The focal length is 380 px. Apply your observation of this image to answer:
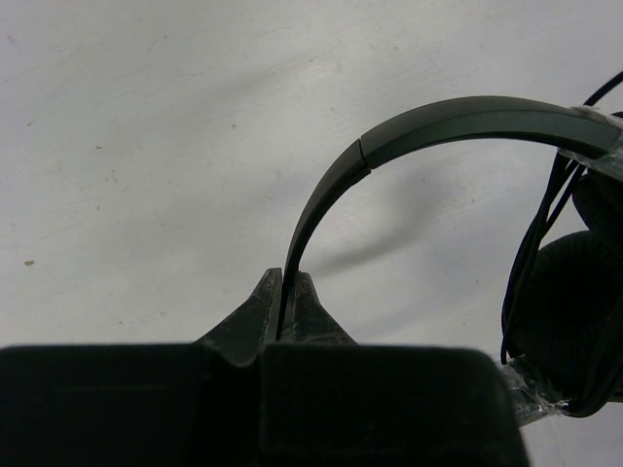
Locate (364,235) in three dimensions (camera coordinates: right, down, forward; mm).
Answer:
(46, -1, 290)

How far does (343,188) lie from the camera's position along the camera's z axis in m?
0.112

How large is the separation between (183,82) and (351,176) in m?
0.194

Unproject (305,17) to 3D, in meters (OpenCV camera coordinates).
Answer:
(0.001, -0.143, 0.248)

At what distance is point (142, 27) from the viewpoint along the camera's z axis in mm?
246

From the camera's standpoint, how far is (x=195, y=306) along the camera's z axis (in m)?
0.301

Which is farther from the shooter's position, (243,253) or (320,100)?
(243,253)

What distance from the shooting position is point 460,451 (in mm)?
28

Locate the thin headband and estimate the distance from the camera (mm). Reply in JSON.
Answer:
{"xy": [458, 115], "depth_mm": 100}

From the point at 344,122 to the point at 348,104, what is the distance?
1.2 cm

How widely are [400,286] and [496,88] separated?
0.159 meters

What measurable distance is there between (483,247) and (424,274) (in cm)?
5.0

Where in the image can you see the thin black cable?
(531, 243)

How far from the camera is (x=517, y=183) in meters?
0.283

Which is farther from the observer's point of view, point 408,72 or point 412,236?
point 412,236

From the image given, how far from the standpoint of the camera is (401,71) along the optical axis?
0.850 feet

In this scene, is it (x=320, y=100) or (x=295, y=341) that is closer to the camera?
(x=295, y=341)

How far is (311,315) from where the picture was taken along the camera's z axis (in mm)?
97

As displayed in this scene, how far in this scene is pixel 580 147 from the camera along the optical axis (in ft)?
0.333
